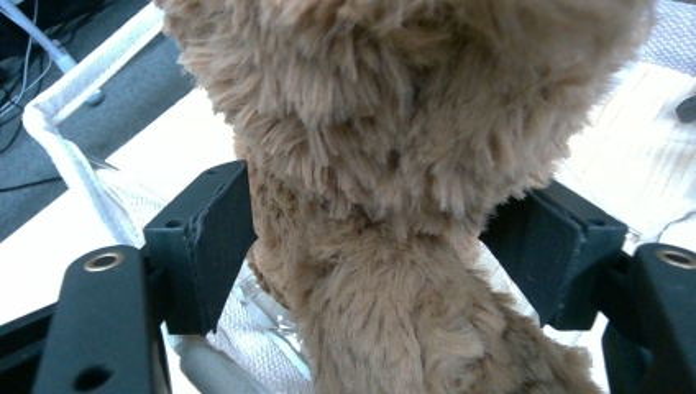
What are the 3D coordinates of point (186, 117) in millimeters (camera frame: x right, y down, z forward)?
(-175, -87, 384)

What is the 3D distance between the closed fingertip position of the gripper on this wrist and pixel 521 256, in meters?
0.047

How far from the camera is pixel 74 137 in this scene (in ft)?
4.285

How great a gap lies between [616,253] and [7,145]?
1.846 m

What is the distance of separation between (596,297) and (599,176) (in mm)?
266

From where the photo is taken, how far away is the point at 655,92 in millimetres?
320

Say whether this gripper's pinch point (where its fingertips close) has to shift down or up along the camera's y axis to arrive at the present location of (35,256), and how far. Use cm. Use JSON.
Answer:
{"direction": "down", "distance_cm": 5.9}

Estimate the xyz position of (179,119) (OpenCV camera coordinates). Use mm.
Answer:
(-182, -85, 384)

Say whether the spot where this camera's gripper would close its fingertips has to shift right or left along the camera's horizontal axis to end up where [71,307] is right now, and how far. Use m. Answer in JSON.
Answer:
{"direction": "left", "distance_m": 0.050}

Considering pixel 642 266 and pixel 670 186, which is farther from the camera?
pixel 670 186

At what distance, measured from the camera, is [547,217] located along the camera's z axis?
81 millimetres

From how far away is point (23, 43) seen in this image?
4.881 feet

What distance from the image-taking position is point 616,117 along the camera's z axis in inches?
12.34

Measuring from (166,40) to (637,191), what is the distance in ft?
5.632

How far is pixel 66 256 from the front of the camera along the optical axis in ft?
1.045

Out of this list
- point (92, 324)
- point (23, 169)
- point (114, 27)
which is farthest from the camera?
point (114, 27)

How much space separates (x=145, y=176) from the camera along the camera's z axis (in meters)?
0.354

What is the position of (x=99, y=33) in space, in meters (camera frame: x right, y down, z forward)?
(-1.111, -0.731, 1.577)

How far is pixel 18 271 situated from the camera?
0.319 metres

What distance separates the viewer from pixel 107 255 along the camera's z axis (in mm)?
70

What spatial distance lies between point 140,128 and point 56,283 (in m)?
1.145

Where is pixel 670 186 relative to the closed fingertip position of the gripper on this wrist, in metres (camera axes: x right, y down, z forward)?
(0.250, -0.004, 0.171)

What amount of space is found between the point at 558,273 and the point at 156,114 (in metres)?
1.482

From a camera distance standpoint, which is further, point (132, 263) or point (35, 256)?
point (35, 256)

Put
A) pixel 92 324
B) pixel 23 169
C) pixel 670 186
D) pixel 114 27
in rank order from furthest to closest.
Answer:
pixel 114 27
pixel 23 169
pixel 670 186
pixel 92 324

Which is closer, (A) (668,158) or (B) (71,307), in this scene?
(B) (71,307)

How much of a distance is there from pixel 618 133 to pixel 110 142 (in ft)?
4.797
